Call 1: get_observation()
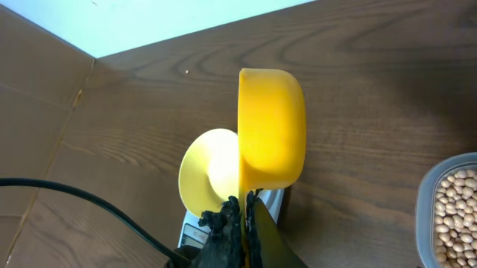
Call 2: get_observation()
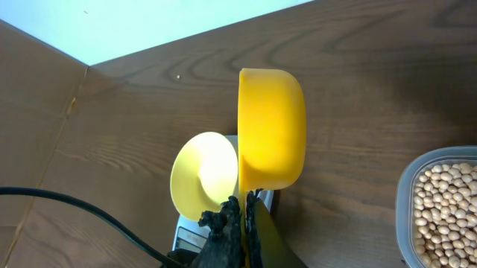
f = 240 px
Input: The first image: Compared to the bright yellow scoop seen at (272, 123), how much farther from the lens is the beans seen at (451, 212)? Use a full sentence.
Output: Measured from the camera, the beans seen at (451, 212) sits behind the bright yellow scoop seen at (272, 123) by 10.6 cm.
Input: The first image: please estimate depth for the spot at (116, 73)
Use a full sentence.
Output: Measured from the camera, the spot at (116, 73) is 77.7 cm away.
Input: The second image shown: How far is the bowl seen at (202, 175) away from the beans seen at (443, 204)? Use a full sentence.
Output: A string stretched from the bowl seen at (202, 175) to the beans seen at (443, 204) would measure 27.8 cm.
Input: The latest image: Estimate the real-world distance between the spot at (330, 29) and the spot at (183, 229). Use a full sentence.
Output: The real-world distance between the spot at (330, 29) and the spot at (183, 229) is approximately 39.5 cm.
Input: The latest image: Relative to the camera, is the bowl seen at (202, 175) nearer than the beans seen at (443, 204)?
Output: No.
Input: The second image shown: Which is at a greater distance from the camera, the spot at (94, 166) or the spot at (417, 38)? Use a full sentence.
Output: Checking the spot at (94, 166) against the spot at (417, 38), the farther from the camera turns out to be the spot at (94, 166).
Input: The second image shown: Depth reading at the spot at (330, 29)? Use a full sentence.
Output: The z-distance from the camera to the spot at (330, 29) is 38.1 cm.
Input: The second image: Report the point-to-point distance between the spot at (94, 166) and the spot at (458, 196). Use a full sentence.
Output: From the spot at (94, 166) to the spot at (458, 196) it is 72.7 cm.
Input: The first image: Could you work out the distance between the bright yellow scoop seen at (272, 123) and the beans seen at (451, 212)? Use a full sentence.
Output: From the bright yellow scoop seen at (272, 123) to the beans seen at (451, 212) it is 20.7 cm.
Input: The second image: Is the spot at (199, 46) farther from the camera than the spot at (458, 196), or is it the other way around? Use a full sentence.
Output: Between the spot at (199, 46) and the spot at (458, 196), the one lying at greater depth is the spot at (199, 46).
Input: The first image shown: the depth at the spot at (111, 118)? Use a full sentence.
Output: The camera sees the spot at (111, 118) at a depth of 69.0 cm.
